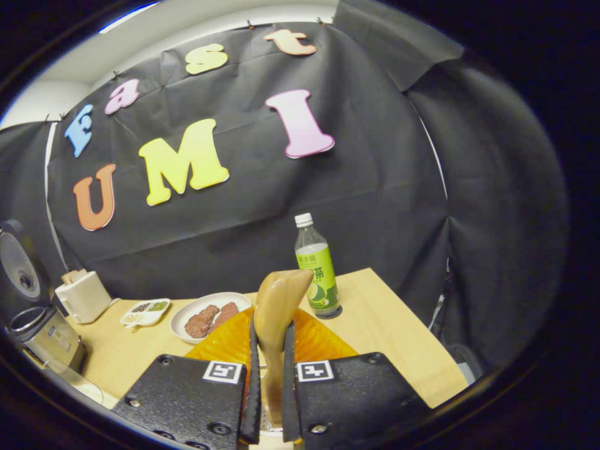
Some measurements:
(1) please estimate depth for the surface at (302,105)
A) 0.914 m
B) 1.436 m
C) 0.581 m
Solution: C)
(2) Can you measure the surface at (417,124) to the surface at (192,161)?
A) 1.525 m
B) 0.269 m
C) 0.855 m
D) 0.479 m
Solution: C)
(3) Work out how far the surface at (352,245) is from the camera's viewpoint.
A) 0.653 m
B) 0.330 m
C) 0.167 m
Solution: A)
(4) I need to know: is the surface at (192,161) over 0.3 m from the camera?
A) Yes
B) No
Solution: A)
